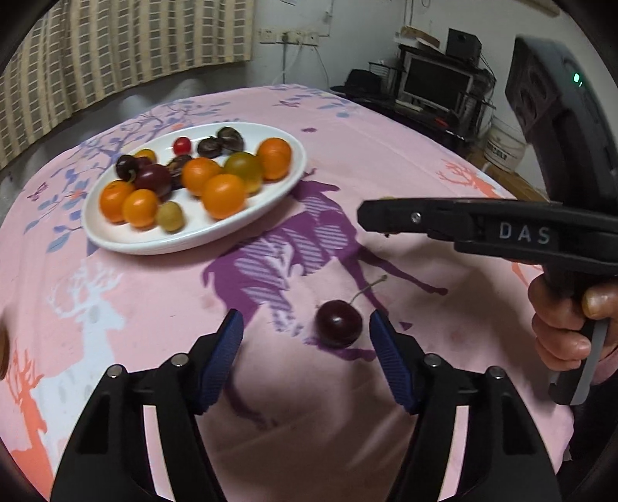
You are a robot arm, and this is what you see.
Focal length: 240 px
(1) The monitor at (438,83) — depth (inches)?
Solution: 37.9 in
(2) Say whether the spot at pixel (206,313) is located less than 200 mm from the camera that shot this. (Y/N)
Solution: Y
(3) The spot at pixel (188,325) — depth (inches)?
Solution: 5.5 in
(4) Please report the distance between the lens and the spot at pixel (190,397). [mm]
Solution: 61 mm
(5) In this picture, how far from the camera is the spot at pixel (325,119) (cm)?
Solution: 40.2 cm
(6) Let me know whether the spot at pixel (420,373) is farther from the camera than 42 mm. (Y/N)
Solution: Y
